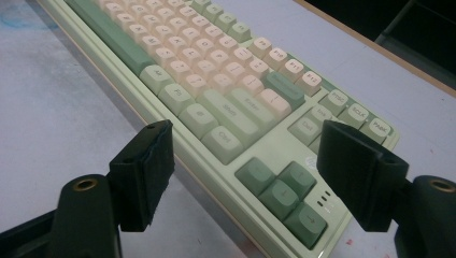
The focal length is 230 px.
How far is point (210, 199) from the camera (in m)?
0.149
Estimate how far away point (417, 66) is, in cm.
136.6
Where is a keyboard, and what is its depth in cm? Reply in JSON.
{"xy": [201, 74], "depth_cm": 18.3}
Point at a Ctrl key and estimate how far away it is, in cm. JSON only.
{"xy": [221, 142], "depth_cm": 14.4}
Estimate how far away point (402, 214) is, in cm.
6.5
